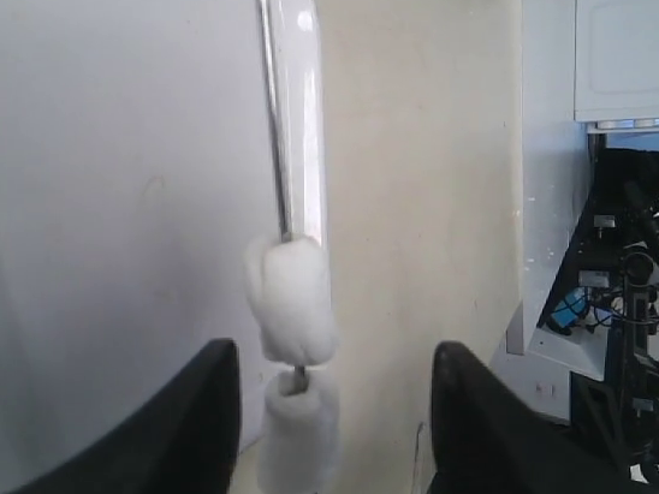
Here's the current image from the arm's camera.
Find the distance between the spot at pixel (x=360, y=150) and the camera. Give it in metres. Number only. 0.340
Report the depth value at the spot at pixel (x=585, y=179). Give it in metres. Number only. 1.644
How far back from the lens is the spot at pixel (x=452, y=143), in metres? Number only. 0.514
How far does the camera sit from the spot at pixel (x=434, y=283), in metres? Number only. 0.470
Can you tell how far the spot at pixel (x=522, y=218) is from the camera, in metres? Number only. 0.812
